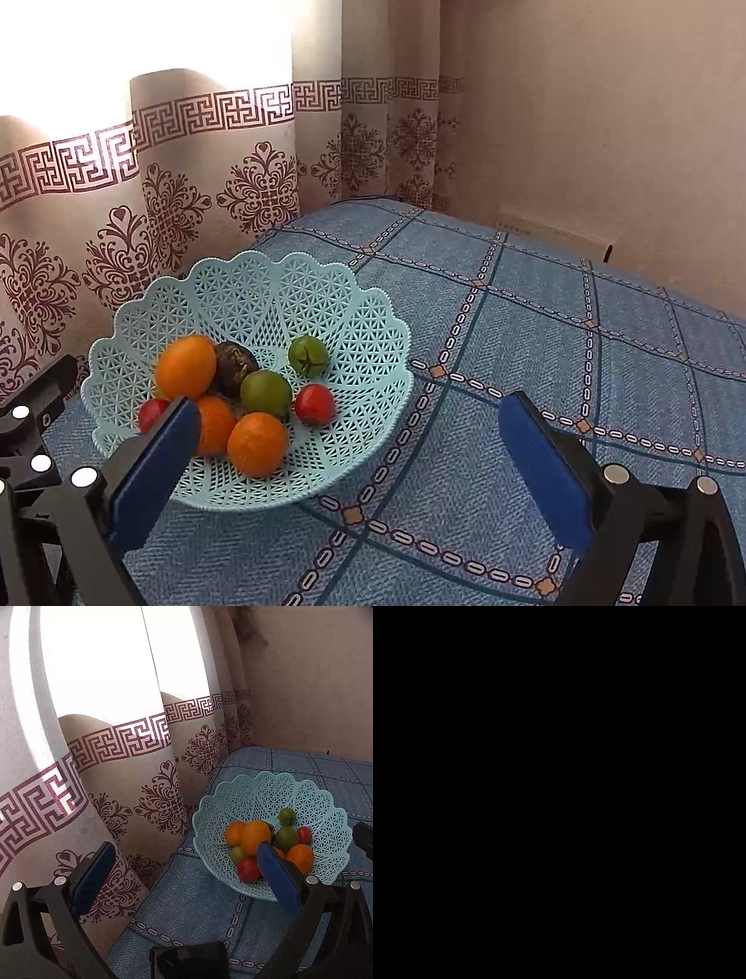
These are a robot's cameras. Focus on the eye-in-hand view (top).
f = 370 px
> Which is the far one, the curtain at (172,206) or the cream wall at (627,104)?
The cream wall
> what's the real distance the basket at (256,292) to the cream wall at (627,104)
113 centimeters
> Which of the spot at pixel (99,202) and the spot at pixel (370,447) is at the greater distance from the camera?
The spot at pixel (99,202)
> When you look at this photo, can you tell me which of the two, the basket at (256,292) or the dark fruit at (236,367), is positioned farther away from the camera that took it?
The basket
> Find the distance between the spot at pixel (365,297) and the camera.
27 centimeters
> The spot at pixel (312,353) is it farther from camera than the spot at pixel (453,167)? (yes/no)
No
